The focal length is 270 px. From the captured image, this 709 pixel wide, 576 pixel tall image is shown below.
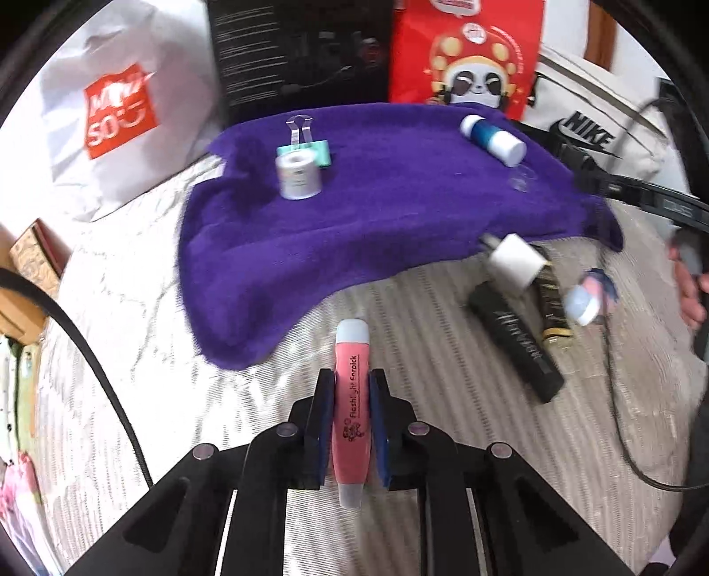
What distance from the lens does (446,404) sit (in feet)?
0.400

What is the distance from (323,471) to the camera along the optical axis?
0.230 ft

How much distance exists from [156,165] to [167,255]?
0.440ft

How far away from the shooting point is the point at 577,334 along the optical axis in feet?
0.453

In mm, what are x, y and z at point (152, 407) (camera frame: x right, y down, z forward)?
(-113, 58, 118)

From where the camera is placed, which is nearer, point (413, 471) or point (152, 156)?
point (413, 471)

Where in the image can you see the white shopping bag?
[120, 115]

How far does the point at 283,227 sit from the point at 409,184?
0.363 ft

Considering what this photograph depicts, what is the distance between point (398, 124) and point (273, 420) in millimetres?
313

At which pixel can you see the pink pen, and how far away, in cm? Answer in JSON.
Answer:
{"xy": [351, 412], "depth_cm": 10.9}

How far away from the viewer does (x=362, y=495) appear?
0.330 ft

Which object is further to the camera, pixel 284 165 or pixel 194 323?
pixel 284 165

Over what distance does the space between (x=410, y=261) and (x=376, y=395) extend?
0.281 ft

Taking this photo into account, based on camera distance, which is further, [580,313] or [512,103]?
[512,103]

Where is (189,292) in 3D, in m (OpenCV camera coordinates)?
(-0.080, -0.008, 0.119)

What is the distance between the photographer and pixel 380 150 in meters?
0.237

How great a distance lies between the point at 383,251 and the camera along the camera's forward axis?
14.3 cm

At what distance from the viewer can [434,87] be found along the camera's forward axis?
246 millimetres

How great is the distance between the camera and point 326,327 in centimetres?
14.5
